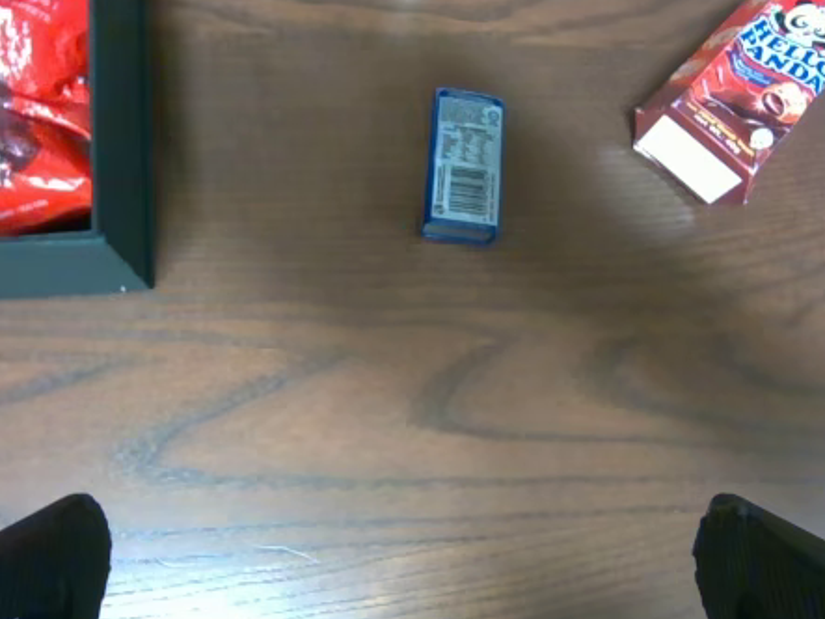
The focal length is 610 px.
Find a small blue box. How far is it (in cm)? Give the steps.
Location: (462, 217)
Endpoints: (459, 241), (473, 94)
Apparent span = √((473 - 459)² + (241 - 94)²) = 148 px
Actual span ≈ 7.9 cm
Depth = focal length · actual span / apparent span = 610 · 7.9 / 148 = 32.6 cm
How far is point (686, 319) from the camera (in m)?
0.340
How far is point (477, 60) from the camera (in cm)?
35.2
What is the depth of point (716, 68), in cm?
32.9
